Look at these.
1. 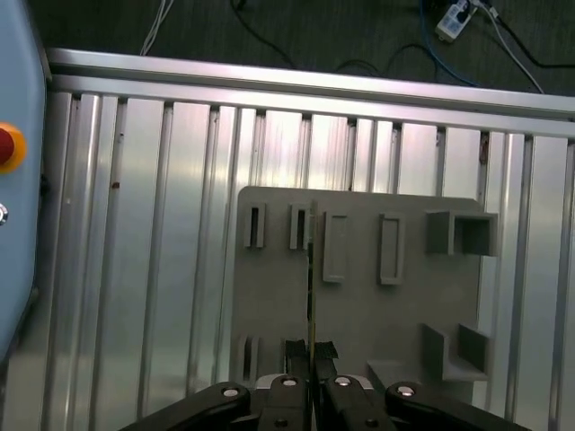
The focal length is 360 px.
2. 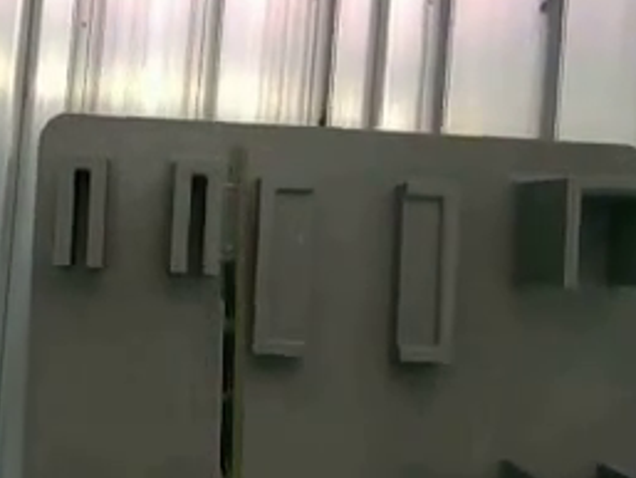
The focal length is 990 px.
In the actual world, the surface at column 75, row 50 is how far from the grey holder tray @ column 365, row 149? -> Looks like 0.104 metres.
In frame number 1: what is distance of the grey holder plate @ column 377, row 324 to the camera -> Maybe 0.297 metres.
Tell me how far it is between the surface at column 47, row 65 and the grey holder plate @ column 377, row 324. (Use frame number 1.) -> About 0.340 metres.
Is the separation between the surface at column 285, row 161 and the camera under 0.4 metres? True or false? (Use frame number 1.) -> true
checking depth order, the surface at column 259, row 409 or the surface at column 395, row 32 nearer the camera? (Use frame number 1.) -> The surface at column 259, row 409 sits closer.
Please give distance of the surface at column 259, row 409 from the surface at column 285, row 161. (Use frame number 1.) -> I get 0.229 metres.
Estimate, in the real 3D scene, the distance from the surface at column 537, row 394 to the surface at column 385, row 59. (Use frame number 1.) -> They're about 1.094 metres apart.
